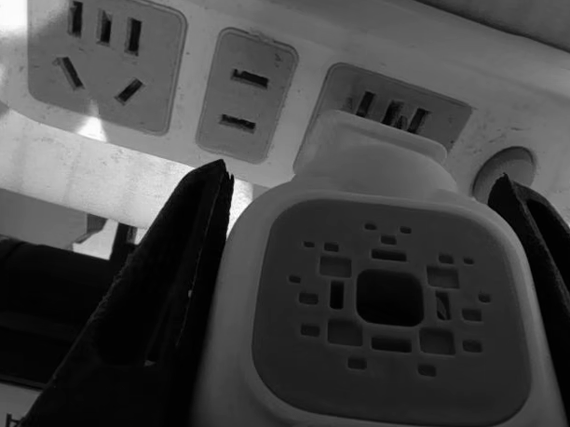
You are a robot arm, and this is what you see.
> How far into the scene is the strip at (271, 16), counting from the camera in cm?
14 centimetres.
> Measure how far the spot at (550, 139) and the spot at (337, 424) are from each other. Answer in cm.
11 centimetres.
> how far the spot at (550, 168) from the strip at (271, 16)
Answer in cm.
8 centimetres.
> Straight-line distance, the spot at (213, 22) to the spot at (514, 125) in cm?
8 centimetres.
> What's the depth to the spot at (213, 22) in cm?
14 centimetres.
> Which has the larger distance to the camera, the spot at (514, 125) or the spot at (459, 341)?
The spot at (514, 125).
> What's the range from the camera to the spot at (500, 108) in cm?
15 centimetres.
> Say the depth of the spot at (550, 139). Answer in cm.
15 centimetres.
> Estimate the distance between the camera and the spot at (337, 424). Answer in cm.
7 centimetres.
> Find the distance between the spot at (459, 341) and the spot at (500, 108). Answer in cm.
8 centimetres.
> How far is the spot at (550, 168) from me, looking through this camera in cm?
16 centimetres.
